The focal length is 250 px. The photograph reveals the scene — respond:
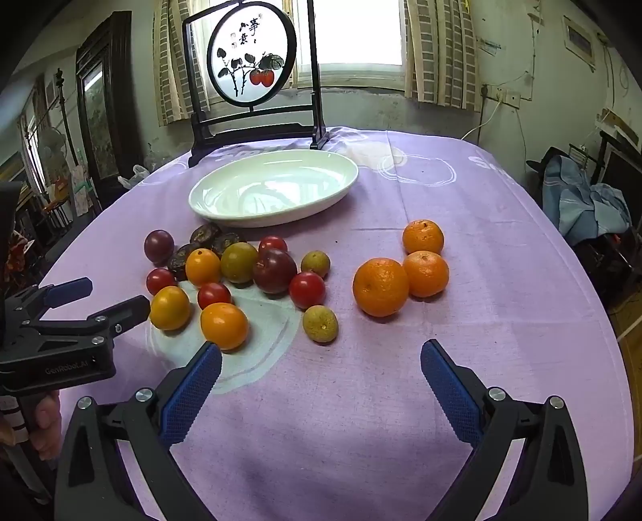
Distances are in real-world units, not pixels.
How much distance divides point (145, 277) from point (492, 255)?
1.333 feet

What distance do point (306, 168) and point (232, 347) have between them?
0.34m

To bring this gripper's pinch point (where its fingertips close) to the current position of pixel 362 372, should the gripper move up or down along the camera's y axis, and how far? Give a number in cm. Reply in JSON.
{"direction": "down", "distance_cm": 3.2}

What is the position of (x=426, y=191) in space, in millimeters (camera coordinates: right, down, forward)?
(158, -123, 337)

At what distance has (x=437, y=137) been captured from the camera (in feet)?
1.79

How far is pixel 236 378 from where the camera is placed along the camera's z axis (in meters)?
0.16

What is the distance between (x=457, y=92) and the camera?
2.204 feet

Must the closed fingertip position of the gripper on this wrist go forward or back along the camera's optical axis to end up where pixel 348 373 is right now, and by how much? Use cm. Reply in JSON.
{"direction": "forward", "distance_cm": 3.0}

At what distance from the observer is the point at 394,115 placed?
37.12 inches

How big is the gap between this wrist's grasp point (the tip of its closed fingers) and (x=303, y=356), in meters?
0.05

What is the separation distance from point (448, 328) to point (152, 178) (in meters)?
0.69

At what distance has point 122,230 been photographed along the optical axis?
0.33m

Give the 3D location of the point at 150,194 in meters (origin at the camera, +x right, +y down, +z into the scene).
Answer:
(-0.375, -0.172, 0.424)

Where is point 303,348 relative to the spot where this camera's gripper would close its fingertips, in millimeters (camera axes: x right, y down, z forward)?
(-15, 19, 48)

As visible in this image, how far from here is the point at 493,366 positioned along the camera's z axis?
0.14 metres

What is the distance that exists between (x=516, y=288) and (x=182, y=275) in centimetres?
34.4

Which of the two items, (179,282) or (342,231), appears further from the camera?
(342,231)

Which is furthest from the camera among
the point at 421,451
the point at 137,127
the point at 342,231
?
the point at 137,127

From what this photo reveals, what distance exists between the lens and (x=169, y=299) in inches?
6.96

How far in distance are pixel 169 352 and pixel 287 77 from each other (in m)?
0.54

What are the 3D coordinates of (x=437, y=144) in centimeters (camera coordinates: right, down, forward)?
(28.3, -31.8, 50.2)

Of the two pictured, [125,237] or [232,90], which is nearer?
[125,237]

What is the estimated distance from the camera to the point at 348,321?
19.1 centimetres

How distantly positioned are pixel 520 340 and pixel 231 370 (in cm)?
23.3

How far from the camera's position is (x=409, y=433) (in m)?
0.12

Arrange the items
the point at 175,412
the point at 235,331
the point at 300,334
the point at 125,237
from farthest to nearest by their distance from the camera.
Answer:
the point at 125,237
the point at 300,334
the point at 235,331
the point at 175,412

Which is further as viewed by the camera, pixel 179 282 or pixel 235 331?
pixel 179 282
